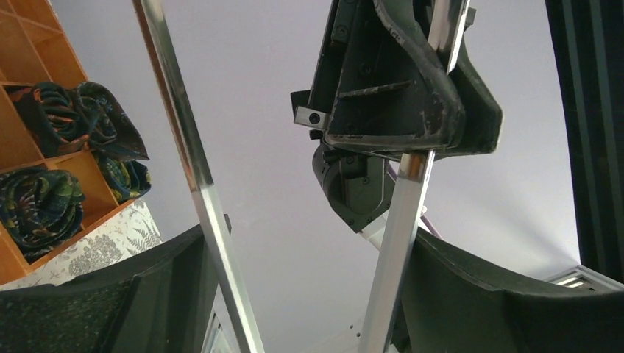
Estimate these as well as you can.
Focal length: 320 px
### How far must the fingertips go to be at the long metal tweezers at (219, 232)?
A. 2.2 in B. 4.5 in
A. 2.2 in

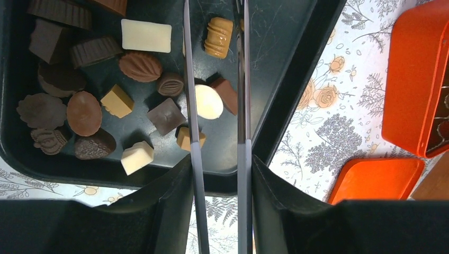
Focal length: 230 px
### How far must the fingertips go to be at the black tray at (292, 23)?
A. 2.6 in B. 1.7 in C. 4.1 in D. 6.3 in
D. 6.3 in

